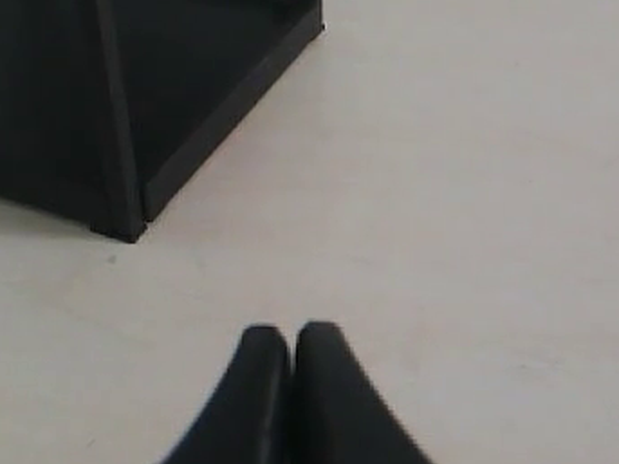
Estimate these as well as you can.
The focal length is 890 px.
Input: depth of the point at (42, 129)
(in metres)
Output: 0.446 metres
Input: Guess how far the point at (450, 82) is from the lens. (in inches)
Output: 20.0 inches
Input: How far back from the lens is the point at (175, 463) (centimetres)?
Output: 8.4 centimetres
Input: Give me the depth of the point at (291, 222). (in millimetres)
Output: 414 millimetres
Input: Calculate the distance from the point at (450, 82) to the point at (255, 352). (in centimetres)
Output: 42.2 centimetres
